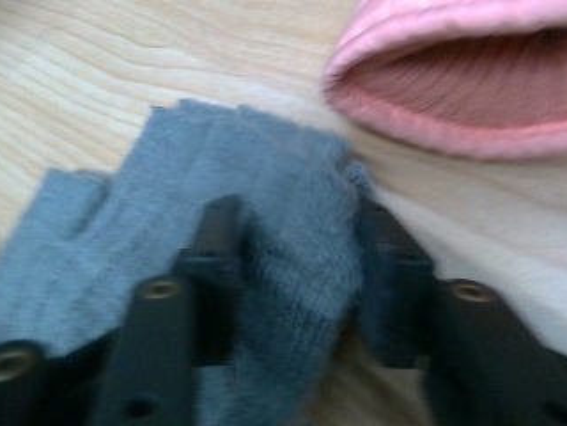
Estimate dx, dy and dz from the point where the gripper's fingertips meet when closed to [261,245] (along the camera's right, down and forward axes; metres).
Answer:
(-0.005, -0.001, -0.022)

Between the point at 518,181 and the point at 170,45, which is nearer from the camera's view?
the point at 518,181

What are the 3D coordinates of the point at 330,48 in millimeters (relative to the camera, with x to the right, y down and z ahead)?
(17, -61, 144)

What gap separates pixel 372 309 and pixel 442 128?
0.06 meters

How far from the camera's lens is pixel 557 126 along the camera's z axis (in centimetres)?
10.2

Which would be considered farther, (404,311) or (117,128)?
(117,128)

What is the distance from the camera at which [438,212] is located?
114mm

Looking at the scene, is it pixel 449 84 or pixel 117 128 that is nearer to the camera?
pixel 449 84

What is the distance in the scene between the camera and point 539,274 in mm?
103

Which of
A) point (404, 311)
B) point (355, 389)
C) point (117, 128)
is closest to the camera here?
point (404, 311)

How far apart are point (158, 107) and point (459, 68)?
0.10 metres

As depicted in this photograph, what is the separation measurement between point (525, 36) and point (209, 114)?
0.09 metres

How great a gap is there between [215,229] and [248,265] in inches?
0.52

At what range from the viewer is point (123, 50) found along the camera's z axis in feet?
0.54

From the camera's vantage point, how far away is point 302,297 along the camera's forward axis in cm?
8.6

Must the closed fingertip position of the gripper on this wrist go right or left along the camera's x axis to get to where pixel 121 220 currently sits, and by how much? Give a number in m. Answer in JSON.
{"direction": "left", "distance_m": 0.047}

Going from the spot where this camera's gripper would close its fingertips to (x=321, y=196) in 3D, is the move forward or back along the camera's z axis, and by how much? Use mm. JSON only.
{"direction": "back", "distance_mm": 20}

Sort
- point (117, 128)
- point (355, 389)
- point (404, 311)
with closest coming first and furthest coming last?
point (404, 311), point (355, 389), point (117, 128)

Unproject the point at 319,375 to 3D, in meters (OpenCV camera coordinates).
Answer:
(0.009, 0.042, 0.101)

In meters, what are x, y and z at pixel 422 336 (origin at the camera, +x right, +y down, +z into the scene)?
(0.027, 0.024, 0.076)

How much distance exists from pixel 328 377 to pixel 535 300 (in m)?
0.06

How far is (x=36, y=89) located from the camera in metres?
0.17

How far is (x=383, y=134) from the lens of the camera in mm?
127

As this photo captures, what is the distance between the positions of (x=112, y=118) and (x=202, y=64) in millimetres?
42

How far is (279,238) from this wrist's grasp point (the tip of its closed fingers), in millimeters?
22

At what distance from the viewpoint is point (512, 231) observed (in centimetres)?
10.9

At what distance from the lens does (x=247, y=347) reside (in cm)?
8.5
